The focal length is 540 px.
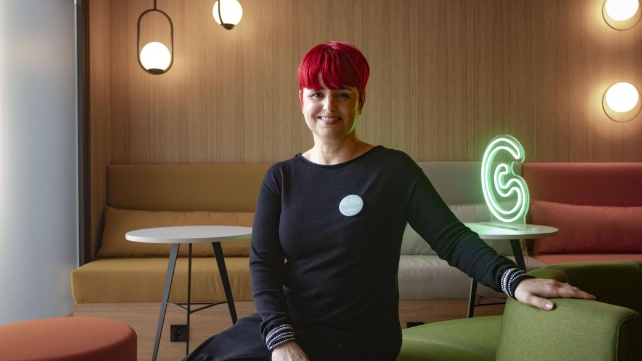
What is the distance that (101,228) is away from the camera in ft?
12.8

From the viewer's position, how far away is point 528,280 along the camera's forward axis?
1.18 m

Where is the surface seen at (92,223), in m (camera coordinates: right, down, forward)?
(-1.58, 0.30, 3.81)

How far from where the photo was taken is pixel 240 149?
4197mm

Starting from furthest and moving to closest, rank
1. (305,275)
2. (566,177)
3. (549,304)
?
(566,177)
(305,275)
(549,304)

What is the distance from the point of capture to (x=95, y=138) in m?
3.87

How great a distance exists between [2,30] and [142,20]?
4.55ft

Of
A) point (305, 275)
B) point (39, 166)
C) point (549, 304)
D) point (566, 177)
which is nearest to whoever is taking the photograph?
point (549, 304)

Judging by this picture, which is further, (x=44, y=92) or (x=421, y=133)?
(x=421, y=133)

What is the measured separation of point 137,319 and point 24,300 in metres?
0.61

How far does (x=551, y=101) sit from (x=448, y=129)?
0.83 m

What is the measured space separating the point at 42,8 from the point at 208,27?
121 centimetres

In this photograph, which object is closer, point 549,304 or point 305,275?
point 549,304

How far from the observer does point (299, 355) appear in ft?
3.87

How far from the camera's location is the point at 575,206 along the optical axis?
3.88 m

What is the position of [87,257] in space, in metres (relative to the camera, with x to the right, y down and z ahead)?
(-1.60, 0.53, 3.76)

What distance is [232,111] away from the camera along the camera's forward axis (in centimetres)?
419

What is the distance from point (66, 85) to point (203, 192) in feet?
3.79

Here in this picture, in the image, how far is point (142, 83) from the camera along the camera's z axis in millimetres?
4192

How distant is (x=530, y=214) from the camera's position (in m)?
3.88

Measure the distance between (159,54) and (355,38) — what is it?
1.47m

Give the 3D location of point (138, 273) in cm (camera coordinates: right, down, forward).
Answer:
(-109, 55, 325)
